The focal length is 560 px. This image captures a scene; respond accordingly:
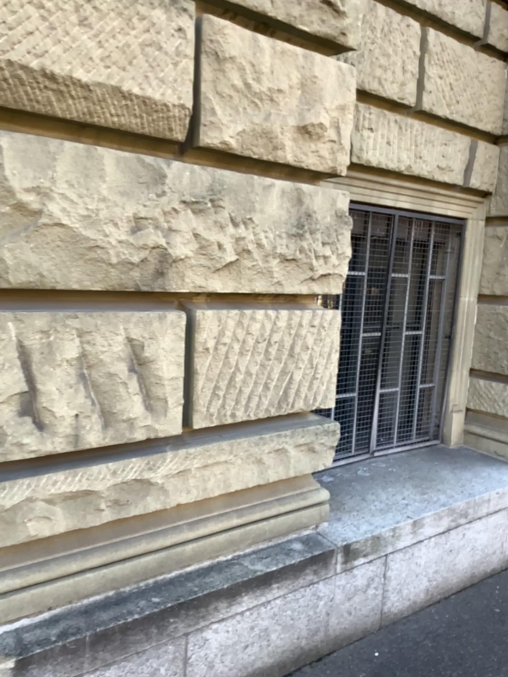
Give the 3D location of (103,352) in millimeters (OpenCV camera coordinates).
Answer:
(-481, 66, 1787)

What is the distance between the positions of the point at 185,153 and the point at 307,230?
0.57 meters

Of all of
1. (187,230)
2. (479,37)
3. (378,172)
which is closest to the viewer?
(187,230)

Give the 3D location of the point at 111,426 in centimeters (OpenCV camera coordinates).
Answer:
(-47, 31, 184)

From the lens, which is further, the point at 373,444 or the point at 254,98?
the point at 373,444

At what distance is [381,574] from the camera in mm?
2619

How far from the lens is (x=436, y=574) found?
2914 millimetres

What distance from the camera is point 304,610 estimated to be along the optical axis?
2.34 metres

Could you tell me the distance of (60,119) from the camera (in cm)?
169

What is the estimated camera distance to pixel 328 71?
2.24 metres

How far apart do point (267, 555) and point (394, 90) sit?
2419 millimetres

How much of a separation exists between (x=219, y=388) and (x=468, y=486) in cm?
175

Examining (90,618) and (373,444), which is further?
(373,444)

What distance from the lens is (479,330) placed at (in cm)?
375

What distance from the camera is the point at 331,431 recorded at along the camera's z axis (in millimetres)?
2461

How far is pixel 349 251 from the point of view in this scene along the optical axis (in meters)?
3.03

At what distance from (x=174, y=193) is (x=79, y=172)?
32 cm

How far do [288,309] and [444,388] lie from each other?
79.7 inches

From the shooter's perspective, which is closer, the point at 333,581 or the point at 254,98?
the point at 254,98

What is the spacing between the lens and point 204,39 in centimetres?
190

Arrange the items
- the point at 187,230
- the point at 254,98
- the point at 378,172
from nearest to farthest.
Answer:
the point at 187,230
the point at 254,98
the point at 378,172

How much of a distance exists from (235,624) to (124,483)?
0.74 metres

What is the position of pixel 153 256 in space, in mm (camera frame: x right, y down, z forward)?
(-332, -249, 1857)
